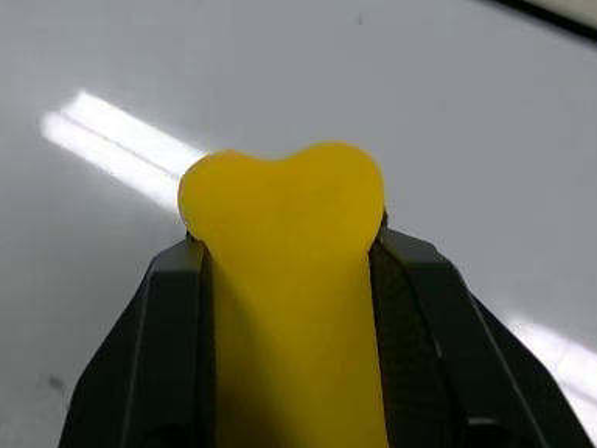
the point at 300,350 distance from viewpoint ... 91 millimeters.
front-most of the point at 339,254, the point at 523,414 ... The point at 523,414.
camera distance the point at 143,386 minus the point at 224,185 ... -33 millimeters.
